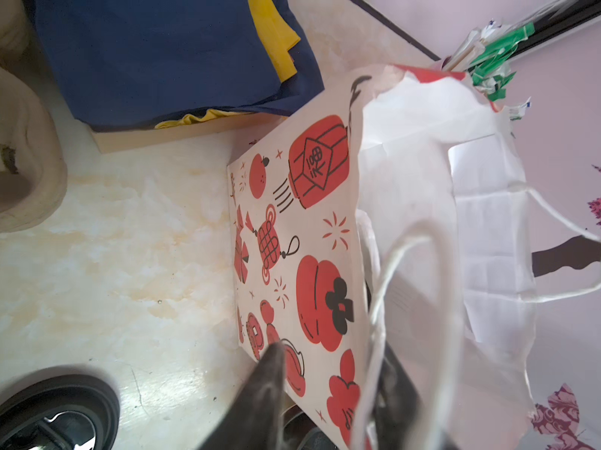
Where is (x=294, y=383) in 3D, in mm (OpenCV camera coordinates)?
(-3, 98, 174)

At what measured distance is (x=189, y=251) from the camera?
0.985ft

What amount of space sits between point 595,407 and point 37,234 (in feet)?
3.035

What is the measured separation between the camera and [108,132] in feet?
0.724

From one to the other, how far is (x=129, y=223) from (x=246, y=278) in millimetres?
129

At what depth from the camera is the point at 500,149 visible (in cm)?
16.6

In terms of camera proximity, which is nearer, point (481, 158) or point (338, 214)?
point (338, 214)

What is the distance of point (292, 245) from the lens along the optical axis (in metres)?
0.169

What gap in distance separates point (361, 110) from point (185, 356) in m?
0.302

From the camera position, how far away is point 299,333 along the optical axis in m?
0.166

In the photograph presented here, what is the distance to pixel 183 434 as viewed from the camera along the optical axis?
293 mm

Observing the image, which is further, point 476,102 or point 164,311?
point 164,311

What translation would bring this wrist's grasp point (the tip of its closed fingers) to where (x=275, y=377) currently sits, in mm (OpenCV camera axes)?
(-16, -3, -14)

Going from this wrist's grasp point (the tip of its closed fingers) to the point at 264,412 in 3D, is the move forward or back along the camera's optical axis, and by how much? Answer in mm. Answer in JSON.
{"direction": "back", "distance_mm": 26}

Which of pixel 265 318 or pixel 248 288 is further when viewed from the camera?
pixel 248 288

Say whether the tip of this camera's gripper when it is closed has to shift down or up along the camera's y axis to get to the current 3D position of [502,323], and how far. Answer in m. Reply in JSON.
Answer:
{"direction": "down", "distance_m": 0.027}

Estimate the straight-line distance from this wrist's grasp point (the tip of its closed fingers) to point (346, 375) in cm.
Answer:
4.0

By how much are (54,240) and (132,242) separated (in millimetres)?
55

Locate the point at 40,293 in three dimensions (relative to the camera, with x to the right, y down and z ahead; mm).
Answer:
(-221, 54, 241)

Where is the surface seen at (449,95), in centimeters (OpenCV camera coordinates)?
(8.2, -6.7, 12.8)

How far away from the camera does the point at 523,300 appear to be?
0.180 m

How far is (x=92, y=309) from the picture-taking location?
0.258 m

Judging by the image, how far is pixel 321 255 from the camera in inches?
5.54

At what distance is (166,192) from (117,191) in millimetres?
42

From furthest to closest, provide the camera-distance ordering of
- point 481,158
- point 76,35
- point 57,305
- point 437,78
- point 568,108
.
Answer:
1. point 568,108
2. point 57,305
3. point 76,35
4. point 481,158
5. point 437,78

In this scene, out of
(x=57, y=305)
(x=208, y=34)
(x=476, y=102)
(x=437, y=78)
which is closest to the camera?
(x=437, y=78)

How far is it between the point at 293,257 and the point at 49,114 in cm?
19.7
